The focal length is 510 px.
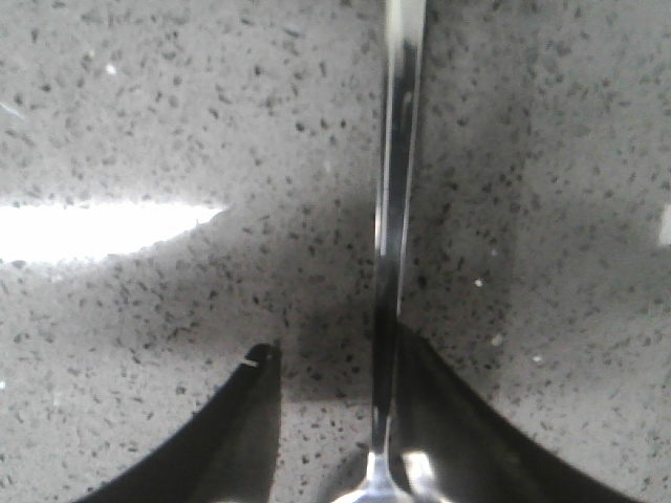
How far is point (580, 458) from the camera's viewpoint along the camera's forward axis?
0.149 m

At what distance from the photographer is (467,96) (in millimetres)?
119

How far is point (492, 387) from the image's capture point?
5.51 inches

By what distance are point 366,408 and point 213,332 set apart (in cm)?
4.5

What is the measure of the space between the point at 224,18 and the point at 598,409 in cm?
13.9

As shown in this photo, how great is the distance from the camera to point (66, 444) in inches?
5.22

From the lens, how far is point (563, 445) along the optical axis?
0.147 metres

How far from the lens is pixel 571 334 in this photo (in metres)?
0.138

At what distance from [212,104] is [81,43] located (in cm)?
2.9

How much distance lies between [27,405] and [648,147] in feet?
0.540

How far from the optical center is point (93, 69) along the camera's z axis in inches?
4.32

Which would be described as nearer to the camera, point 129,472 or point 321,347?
point 129,472

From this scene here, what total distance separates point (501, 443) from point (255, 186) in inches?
2.94

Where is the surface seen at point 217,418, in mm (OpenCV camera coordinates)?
(-18, 28, 82)

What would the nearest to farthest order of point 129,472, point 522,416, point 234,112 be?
point 129,472
point 234,112
point 522,416

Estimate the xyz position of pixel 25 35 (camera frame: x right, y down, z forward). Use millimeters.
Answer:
(-63, -42, 107)

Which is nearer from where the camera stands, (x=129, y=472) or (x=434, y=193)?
(x=129, y=472)

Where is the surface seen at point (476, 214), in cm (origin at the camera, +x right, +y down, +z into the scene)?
(3.5, -0.6, 12.6)

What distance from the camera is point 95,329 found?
12.5cm

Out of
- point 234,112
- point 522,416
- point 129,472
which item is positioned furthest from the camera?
point 522,416

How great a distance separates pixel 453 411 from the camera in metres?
0.083

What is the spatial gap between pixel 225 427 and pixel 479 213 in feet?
0.258
